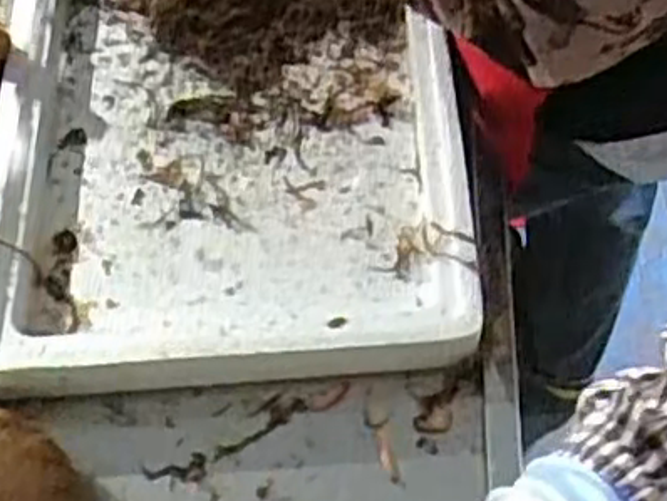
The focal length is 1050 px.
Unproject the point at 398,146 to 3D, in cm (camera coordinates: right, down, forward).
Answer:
(4.3, -7.0, 69.9)

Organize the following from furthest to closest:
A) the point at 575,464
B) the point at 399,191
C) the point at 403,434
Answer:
the point at 399,191, the point at 403,434, the point at 575,464

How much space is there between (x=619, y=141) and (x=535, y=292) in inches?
21.17

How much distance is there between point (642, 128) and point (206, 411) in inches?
14.08

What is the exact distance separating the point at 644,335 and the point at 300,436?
1.051 metres

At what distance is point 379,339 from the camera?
59.8 cm

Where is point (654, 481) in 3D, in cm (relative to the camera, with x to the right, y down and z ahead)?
(11.7, 8.4, 38.3)

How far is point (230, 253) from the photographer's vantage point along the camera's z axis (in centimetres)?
66.8

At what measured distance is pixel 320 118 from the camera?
0.715 m

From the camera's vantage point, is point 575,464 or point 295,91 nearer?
point 575,464

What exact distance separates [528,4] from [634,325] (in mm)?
1175

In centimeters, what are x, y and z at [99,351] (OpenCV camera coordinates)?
(-13.0, 5.6, 60.3)

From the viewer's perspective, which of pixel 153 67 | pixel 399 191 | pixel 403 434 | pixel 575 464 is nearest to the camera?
pixel 575 464

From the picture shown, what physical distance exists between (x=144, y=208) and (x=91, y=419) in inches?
5.45

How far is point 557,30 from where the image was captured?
0.483 m

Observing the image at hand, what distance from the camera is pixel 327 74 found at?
73.6 centimetres

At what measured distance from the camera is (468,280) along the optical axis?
2.000 feet

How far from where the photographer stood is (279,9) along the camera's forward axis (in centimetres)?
76.4

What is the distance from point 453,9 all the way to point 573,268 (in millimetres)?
747

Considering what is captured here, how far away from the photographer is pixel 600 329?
135.0 centimetres

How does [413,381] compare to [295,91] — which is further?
[295,91]

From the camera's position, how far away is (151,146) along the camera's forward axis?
2.357ft

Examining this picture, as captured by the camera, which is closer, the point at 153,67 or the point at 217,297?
the point at 217,297
